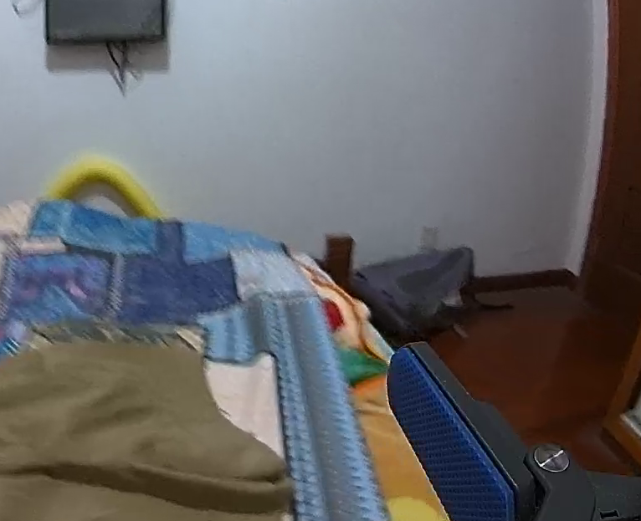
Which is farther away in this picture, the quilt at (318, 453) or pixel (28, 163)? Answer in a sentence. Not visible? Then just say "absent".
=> Measured from the camera, the farther of the quilt at (318, 453) and pixel (28, 163) is pixel (28, 163).
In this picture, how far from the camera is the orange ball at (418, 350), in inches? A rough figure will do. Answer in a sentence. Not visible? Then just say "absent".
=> absent
